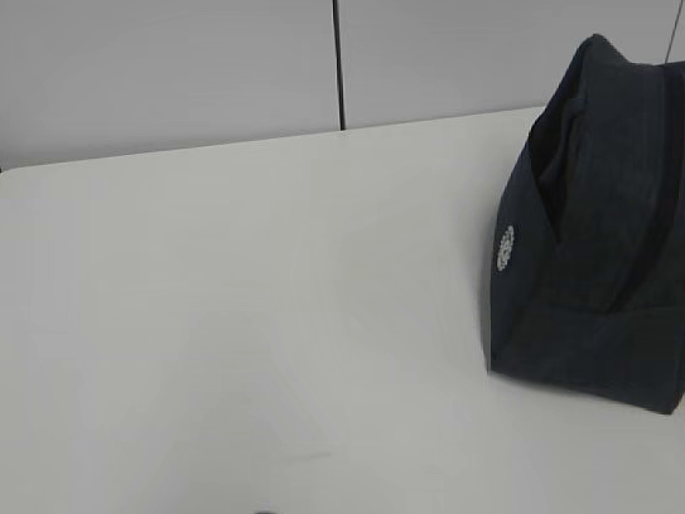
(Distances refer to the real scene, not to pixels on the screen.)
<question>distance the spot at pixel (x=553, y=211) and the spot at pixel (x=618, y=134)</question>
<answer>That's roughly 5.8 centimetres.</answer>
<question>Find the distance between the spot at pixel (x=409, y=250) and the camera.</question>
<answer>Looks like 54.7 centimetres.</answer>
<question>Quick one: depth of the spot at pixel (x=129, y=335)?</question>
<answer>About 48.1 centimetres from the camera.</answer>
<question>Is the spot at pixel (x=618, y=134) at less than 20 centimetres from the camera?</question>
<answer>no</answer>
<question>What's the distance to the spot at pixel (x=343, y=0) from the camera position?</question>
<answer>61.6 centimetres.</answer>
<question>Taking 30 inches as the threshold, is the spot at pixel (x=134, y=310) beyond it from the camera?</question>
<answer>no</answer>
